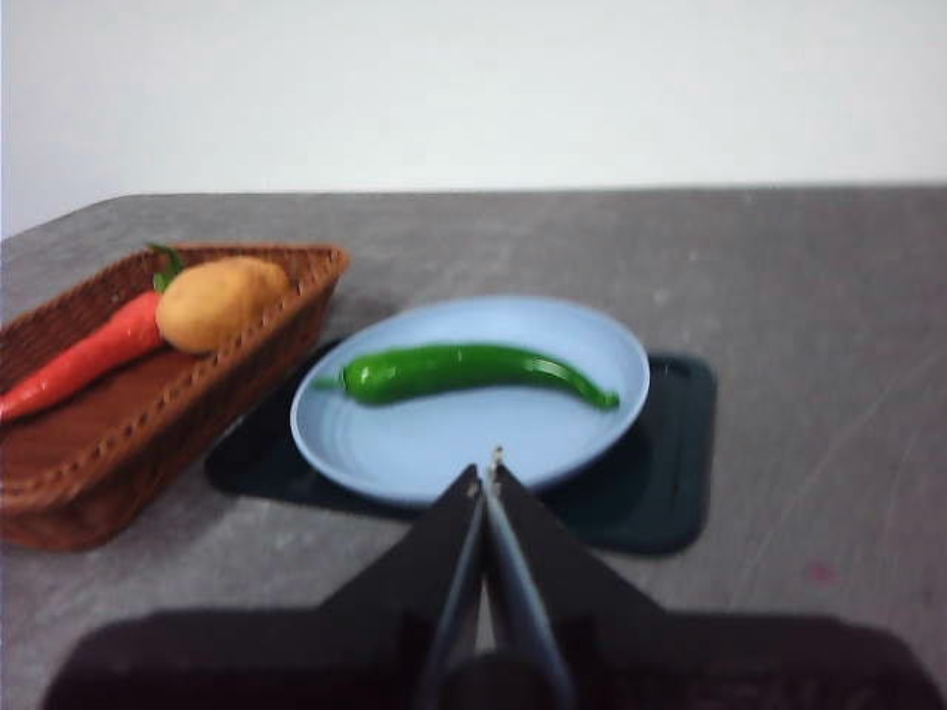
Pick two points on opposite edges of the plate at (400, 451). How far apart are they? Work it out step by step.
Actual span ~ 19.3 cm
Edge pixels: (290, 423), (649, 373)
Span in the image = sqrt((649 - 290)**2 + (423 - 373)**2) = 362 px
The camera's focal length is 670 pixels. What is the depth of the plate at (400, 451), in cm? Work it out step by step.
Distance from the camera = focal length * actual span / span in the image = 670 * 19.3 / 362 = 35.7 cm
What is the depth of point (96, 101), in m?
0.892
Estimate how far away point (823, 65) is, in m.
0.627
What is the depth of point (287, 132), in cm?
84.0
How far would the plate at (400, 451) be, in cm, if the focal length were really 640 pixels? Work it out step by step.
Distance from the camera = focal length * actual span / span in the image = 640 * 19.3 / 362 = 34.1 cm
